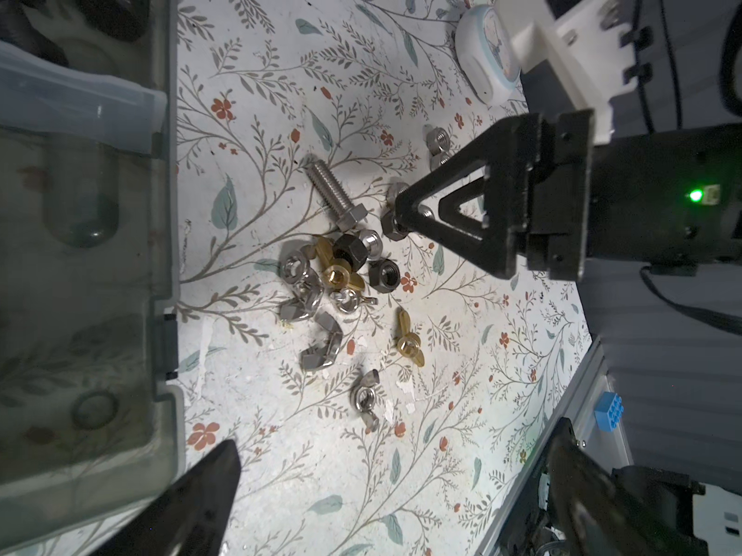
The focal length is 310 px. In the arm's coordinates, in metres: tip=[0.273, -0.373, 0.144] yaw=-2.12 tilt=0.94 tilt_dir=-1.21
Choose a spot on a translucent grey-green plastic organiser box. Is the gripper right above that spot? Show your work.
Translucent grey-green plastic organiser box: at (67, 410)
Going straight down, the gripper lands at: (254, 408)
Offset right in the picture ≈ -0.080 m
Offset up in the picture ≈ 0.008 m
Picture right, in the arm's axes = (cos(yaw), sin(yaw)) = (cos(-2.12), sin(-2.12)) = (-0.522, -0.853)
Picture up, in the arm's axes = (-sin(yaw), cos(yaw)) = (0.853, -0.522)
Move = offset right × picture right + offset up × picture up = -0.080 × (-0.522, -0.853) + 0.008 × (0.853, -0.522) = (0.049, 0.064) m
Target = tip + move = (0.273, -0.373) + (0.049, 0.064) = (0.322, -0.309) m
Distance to move = √(0.049² + 0.064²) = 0.081 m
Lined up (within 0.02 m)? 0.081 ≥ 0.02, so no
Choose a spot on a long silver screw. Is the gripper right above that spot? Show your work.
Long silver screw: at (324, 180)
Going straight down, the gripper lands at: (254, 408)
Offset right in the picture ≈ 0.034 m
Offset up in the picture ≈ 0.147 m
Picture right, in the arm's axes = (cos(yaw), sin(yaw)) = (cos(-2.12), sin(-2.12)) = (-0.522, -0.853)
Picture up, in the arm's axes = (-sin(yaw), cos(yaw)) = (0.853, -0.522)
Move = offset right × picture right + offset up × picture up = 0.034 × (-0.522, -0.853) + 0.147 × (0.853, -0.522) = (0.108, -0.106) m
Target = tip + move = (0.273, -0.373) + (0.108, -0.106) = (0.381, -0.479) m
Distance to move = √(0.108² + (-0.106)²) = 0.151 m
Lined up (within 0.02 m)? 0.151 ≥ 0.02, so no
